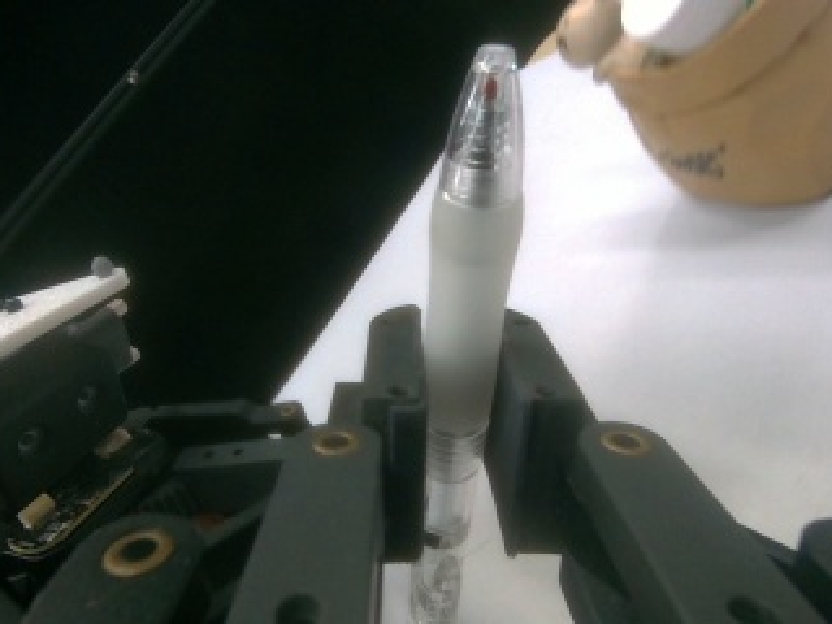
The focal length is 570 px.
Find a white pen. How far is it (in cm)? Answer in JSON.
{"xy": [479, 198], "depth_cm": 6.9}
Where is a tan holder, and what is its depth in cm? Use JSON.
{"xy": [763, 113], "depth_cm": 18.3}
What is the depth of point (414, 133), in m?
1.232
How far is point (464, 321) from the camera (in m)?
0.080
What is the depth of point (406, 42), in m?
1.188
